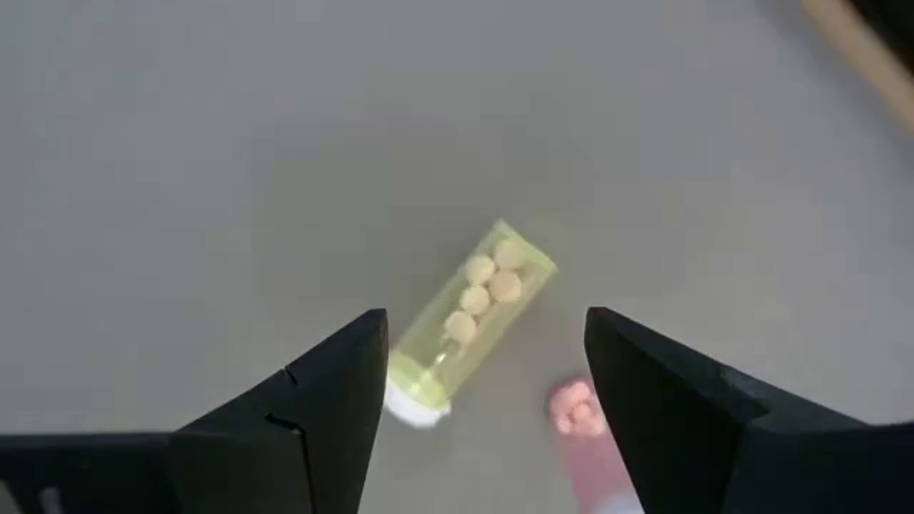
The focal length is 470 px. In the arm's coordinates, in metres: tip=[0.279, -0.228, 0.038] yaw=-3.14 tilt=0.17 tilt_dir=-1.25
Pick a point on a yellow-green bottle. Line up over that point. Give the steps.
Yellow-green bottle: at (460, 324)
Going straight down, the gripper lands at: (495, 295)
Gap right in the picture ≈ -0.011 m
Gap up in the picture ≈ -0.010 m
Picture right, in the arm's axes = (cos(yaw), sin(yaw)) = (cos(-3.14), sin(-3.14)) = (-1.000, -0.002)
Picture up, in the arm's axes = (-sin(yaw), cos(yaw)) = (0.002, -1.000)
Move = gap right · picture right + gap up · picture up = -0.011 · (-1.000, -0.002) + (-0.010) · (0.002, -1.000) = (0.011, 0.010) m
Goal = tip + move = (0.279, -0.228) + (0.011, 0.010) = (0.290, -0.218) m
Distance to move = √(0.011² + 0.010²) = 0.015 m
Lined up before moving (within 0.02 m)? 0.015 < 0.02, so yes
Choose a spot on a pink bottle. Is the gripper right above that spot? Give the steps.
Pink bottle: at (586, 429)
Going straight down, the gripper lands at: (495, 295)
Gap right in the picture ≈ 0.033 m
Gap up in the picture ≈ -0.050 m
Picture right, in the arm's axes = (cos(yaw), sin(yaw)) = (cos(-3.14), sin(-3.14)) = (-1.000, -0.002)
Picture up, in the arm's axes = (-sin(yaw), cos(yaw)) = (0.002, -1.000)
Move = gap right · picture right + gap up · picture up = 0.033 · (-1.000, -0.002) + (-0.050) · (0.002, -1.000) = (-0.033, 0.050) m
Goal = tip + move = (0.279, -0.228) + (-0.033, 0.050) = (0.246, -0.178) m
Distance to move = √((-0.033)² + 0.050²) = 0.060 m
Lined up (within 0.02 m)? 0.060 ≥ 0.02, so no
